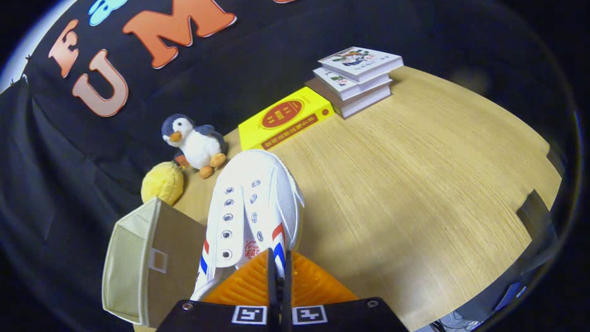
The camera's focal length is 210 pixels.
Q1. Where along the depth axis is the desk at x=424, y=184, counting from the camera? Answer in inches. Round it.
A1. ~11 inches

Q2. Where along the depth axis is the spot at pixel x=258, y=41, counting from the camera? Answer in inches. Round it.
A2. ~24 inches

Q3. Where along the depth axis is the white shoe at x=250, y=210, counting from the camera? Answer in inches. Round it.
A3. ~7 inches

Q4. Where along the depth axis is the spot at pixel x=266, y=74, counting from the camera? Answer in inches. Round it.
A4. ~27 inches

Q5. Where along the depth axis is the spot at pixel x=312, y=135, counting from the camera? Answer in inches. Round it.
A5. ~20 inches

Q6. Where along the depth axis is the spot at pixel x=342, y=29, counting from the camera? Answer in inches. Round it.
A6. ~24 inches

